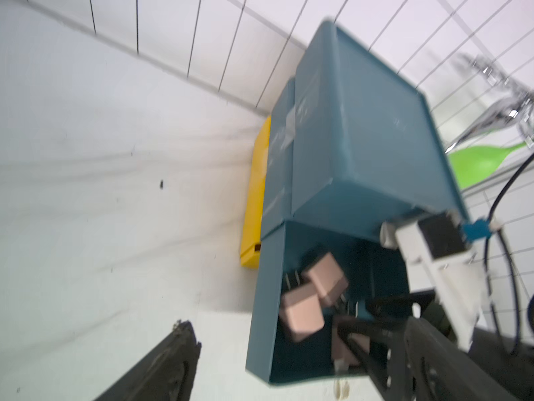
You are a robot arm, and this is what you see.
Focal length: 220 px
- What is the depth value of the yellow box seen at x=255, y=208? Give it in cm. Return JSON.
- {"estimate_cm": 29.3}
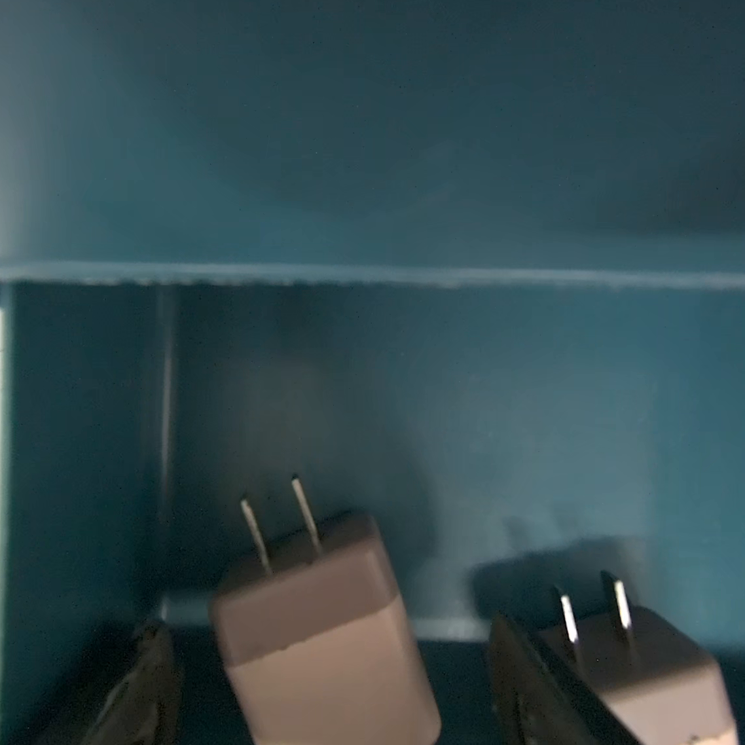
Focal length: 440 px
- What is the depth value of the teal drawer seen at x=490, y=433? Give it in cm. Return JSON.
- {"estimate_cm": 12.3}
